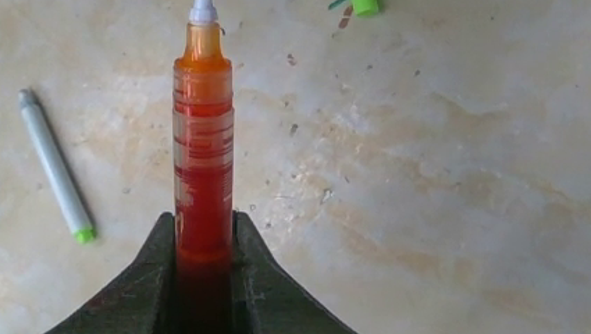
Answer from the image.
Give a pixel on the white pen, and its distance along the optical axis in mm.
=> (53, 164), 276 millimeters
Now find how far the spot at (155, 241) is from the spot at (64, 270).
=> 186 millimeters
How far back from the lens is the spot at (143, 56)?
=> 268 millimeters
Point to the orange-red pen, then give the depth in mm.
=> (203, 120), 92 millimeters
